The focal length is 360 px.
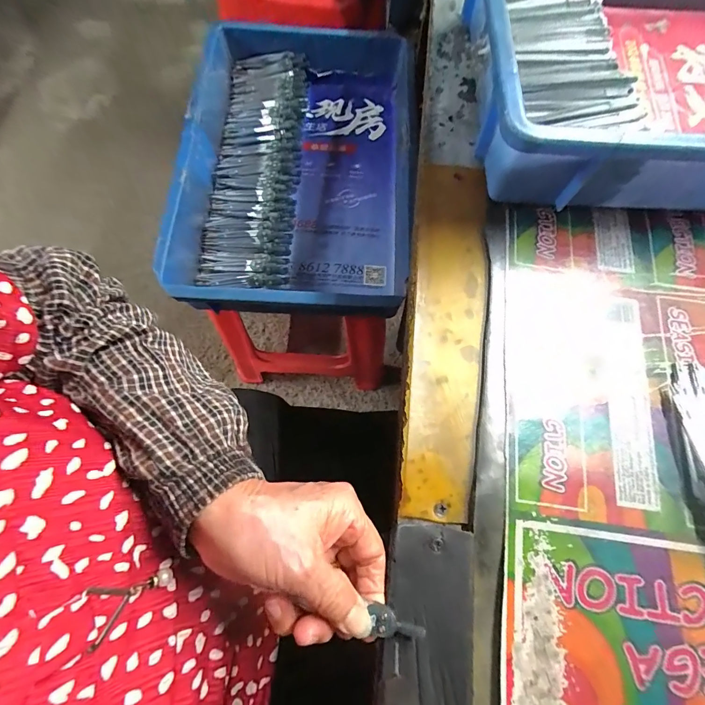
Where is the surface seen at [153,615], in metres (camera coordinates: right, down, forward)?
(-0.113, 0.149, 0.204)

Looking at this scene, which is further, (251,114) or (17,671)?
(251,114)

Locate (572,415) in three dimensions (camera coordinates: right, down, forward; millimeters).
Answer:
(155, 44, 253)

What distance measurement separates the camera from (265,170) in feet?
1.535

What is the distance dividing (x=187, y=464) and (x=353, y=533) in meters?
0.104

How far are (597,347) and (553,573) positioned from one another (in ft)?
0.527

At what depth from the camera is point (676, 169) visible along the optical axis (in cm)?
25.5

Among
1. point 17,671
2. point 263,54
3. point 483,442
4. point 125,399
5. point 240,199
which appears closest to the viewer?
point 17,671

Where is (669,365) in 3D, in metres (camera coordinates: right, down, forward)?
(0.234, 0.009, 0.266)

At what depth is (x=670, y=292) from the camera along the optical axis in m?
0.285

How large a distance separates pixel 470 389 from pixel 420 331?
2.19 inches

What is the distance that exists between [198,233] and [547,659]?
1.732ft

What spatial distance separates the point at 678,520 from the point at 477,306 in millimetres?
191

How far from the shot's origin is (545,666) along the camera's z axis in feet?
0.685

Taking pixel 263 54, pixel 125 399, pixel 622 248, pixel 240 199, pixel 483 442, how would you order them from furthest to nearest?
pixel 263 54 > pixel 240 199 > pixel 622 248 > pixel 483 442 > pixel 125 399

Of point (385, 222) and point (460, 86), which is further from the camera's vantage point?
point (385, 222)

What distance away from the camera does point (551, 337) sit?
27.0cm

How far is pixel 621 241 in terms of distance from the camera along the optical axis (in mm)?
297

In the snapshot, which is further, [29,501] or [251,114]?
[251,114]

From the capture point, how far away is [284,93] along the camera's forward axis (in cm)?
50.7

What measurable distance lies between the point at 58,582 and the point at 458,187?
0.362 meters

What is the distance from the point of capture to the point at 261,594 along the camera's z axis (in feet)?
0.958

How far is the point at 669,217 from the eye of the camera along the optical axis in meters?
0.300
